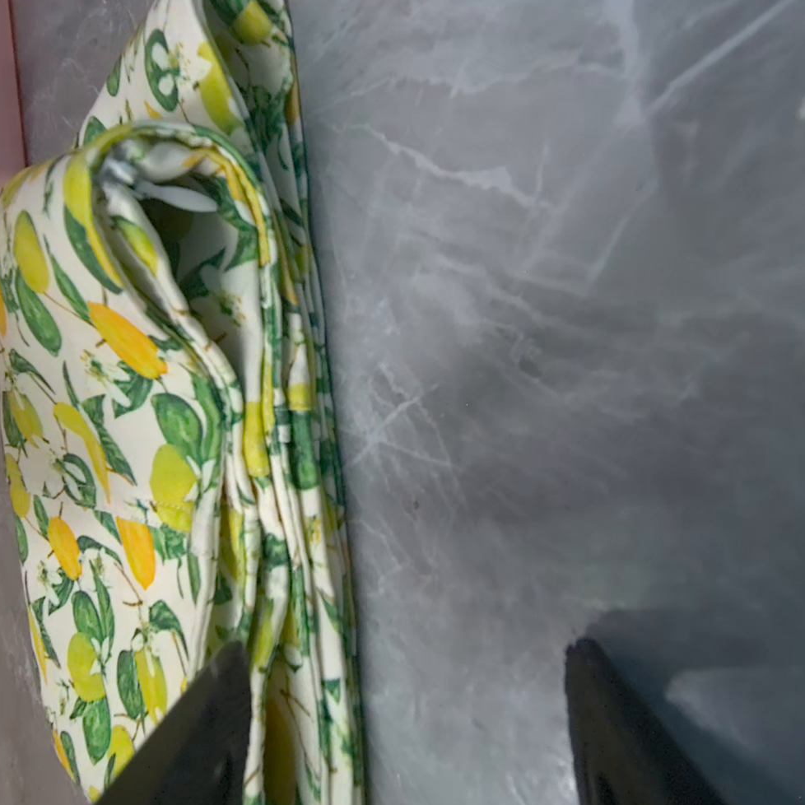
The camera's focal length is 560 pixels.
If the image were mistakenly rotated a full 360 degrees, which side of centre would the lemon-print skirt seen at (155, 298) land on, right or left?

left

Would the lemon-print skirt seen at (155, 298) mostly fit inside a crop of the image's right half?

no

